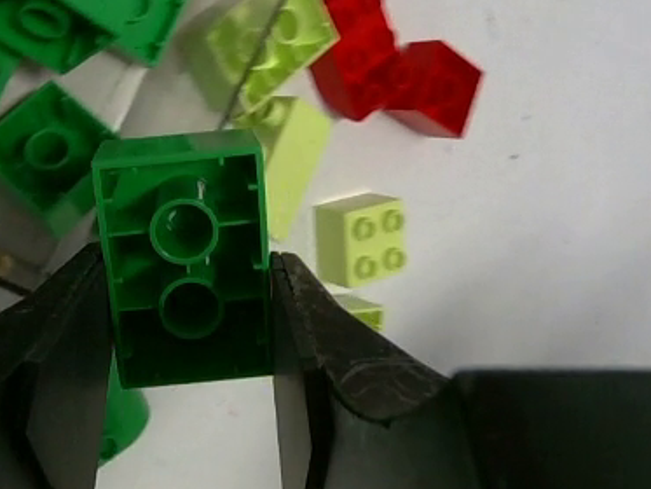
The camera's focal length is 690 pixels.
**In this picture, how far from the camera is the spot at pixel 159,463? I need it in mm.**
~258 millimeters

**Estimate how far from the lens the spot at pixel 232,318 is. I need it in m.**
~0.143 meters

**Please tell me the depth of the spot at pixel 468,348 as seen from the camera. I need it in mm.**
~372 millimeters

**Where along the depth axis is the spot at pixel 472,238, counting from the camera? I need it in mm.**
~358 millimeters

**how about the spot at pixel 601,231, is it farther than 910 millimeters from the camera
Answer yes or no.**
No

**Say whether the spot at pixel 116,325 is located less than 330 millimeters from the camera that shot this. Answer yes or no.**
Yes

